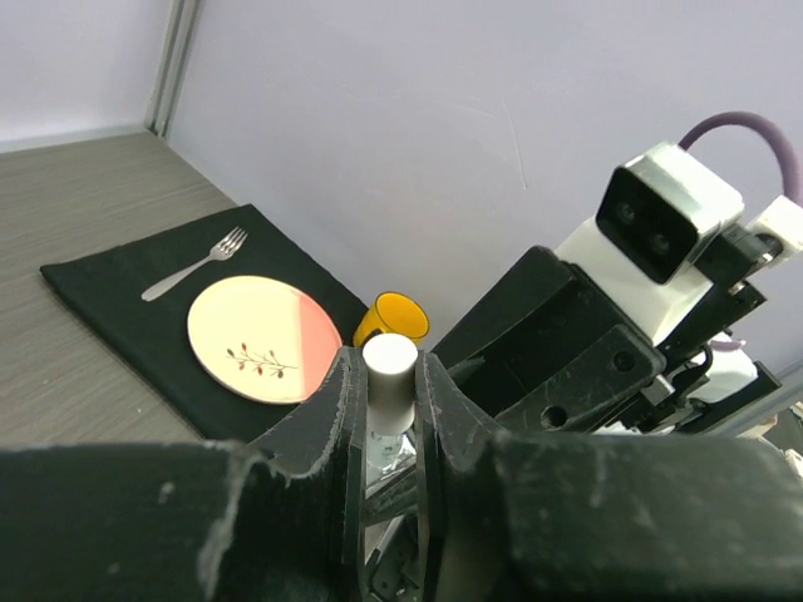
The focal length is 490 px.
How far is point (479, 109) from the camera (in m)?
0.661
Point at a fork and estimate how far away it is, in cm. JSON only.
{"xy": [232, 241], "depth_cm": 74.4}
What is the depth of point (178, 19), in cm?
76.7
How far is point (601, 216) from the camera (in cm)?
20.2
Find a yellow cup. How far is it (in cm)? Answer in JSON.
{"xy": [394, 312], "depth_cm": 70.3}
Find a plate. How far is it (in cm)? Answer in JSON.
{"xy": [264, 337], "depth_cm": 65.1}
